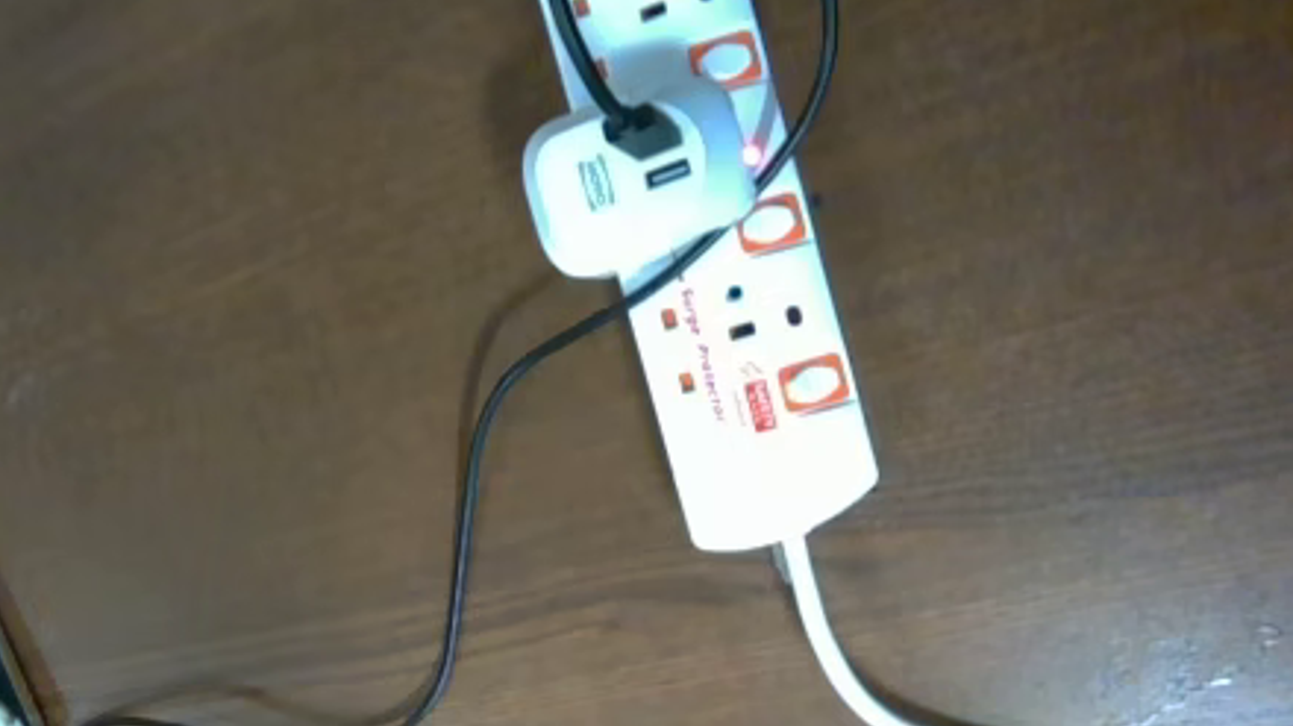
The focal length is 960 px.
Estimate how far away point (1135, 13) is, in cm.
29.5
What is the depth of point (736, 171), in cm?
28.2
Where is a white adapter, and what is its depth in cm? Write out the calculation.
Position in the image: (627, 207)
Endpoints: (532, 215), (741, 145)
Size in the image = sqrt((741 - 532)^2 + (215 - 145)^2) = 220 px
True size: about 6.7 cm
Depth = focal length * true size / size in the image = 960 * 6.7 / 220 = 29.2 cm
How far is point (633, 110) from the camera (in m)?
0.28
